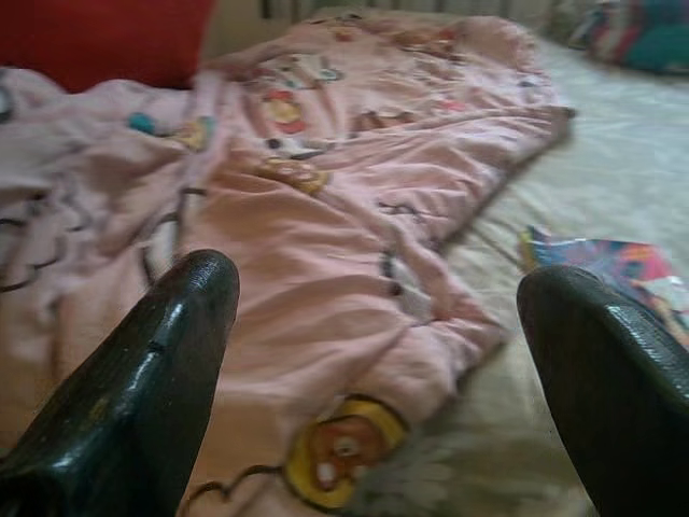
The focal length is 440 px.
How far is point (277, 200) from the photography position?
37.0 cm

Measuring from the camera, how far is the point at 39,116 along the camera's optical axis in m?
0.415

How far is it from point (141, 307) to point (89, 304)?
0.317m

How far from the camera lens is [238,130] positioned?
0.576 meters

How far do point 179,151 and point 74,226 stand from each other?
136 mm

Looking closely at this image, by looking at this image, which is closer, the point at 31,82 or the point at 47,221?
the point at 47,221

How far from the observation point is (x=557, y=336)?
0.281 ft

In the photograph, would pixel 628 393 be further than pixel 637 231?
No

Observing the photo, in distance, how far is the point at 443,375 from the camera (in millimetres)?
279

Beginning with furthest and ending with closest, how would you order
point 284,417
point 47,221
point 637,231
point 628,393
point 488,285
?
point 637,231 > point 488,285 > point 47,221 > point 284,417 > point 628,393

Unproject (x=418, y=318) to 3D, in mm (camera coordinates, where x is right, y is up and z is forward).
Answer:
(52, -43, 325)

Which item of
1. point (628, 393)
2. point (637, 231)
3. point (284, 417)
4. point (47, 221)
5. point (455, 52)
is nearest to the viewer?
point (628, 393)

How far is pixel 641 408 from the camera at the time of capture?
0.062 meters

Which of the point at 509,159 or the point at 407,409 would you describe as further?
the point at 509,159

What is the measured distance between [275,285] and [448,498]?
0.658 feet

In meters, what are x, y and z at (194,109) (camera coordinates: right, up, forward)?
(-0.202, 0.199, 0.565)

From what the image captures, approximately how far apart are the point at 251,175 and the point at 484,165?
29.4cm

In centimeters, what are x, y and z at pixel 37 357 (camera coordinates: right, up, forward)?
(-23.4, -7.2, 32.4)

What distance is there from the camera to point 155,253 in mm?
384

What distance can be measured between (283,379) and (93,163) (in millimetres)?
296

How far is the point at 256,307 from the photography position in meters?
0.309

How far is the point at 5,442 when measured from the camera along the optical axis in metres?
0.326

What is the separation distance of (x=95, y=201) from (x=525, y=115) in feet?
1.967
